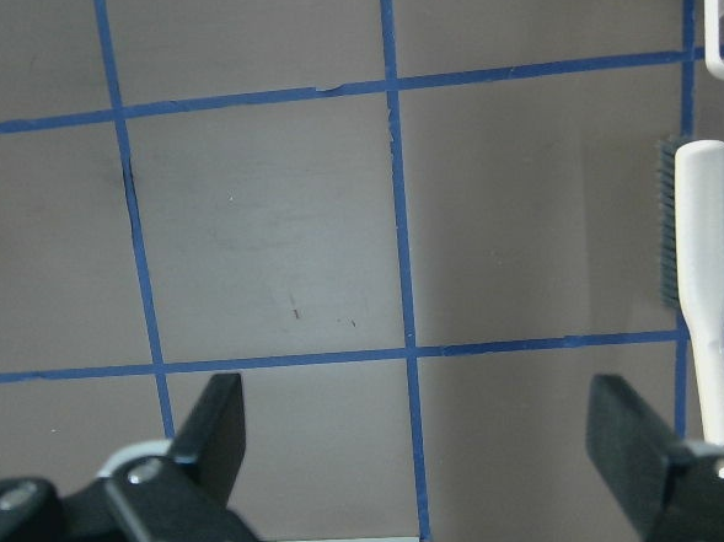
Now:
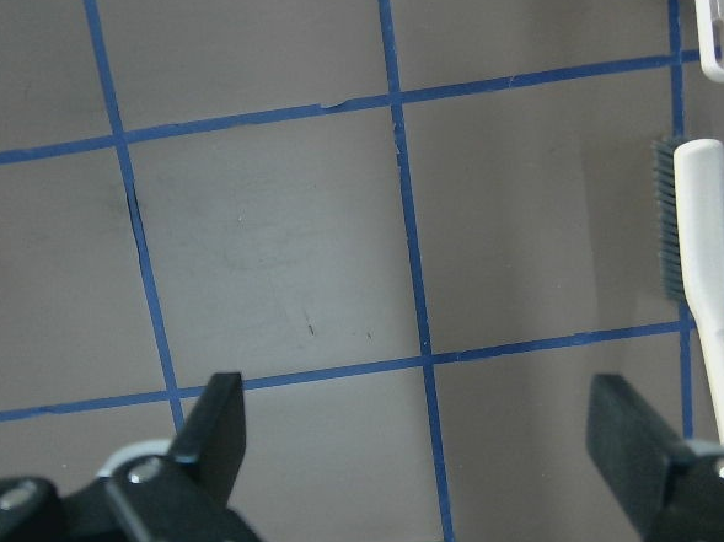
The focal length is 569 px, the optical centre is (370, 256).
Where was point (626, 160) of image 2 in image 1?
[629, 159]
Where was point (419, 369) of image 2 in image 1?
[403, 361]
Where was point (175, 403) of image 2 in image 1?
[160, 377]
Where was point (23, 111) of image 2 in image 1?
[28, 82]
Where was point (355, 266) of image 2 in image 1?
[344, 252]
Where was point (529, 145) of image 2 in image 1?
[527, 139]
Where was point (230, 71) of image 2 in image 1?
[228, 51]
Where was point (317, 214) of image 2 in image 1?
[308, 198]
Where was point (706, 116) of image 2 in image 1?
[717, 116]
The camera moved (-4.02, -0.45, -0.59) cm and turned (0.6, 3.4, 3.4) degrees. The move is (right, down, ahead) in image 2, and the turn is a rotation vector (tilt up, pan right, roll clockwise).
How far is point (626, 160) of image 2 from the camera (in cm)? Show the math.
In image 1: (629, 159)
Lens distortion: small
With the camera's turn undone = (629, 159) rotated by (-0.6, -3.4, -3.4) degrees = (583, 154)
Shift in x = 583 - 626 = -43 px
Pixels from centre = 583 - 370 = 213 px
Depth = (focal length × move right - pixels from centre × move ahead) / shift = (569 × (-4.02) - 213 × (-0.59)) / (-43) = (-2287.38 - (-125.67)) / (-43) = -2161.71 / (-43) = 50.3 cm
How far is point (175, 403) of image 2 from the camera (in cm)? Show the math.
In image 1: (160, 377)
Lens distortion: small
With the camera's turn undone = (160, 377) rotated by (-0.6, -3.4, -3.4) degrees = (128, 400)
Shift in x = 128 - 175 = -47 px
Pixels from centre = 128 - 370 = -242 px
Depth = (focal length × move right - pixels from centre × move ahead) / shift = (569 × (-4.02) - (-242) × (-0.59)) / (-47) = (-2287.38 - 142.78) / (-47) = -2430.16 / (-47) = 51.7 cm
